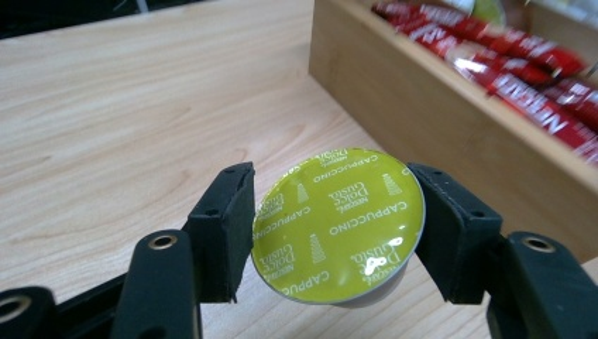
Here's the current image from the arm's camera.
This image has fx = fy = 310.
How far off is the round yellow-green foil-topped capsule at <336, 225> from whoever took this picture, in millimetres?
roughly 73 mm
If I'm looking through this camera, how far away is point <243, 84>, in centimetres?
roughly 26.8 cm
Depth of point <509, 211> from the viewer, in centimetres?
roughly 15.5 cm
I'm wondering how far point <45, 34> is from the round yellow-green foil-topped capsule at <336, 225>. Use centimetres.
roughly 36.9 cm
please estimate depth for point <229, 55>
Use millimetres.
roughly 295 mm
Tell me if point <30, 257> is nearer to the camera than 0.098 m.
no
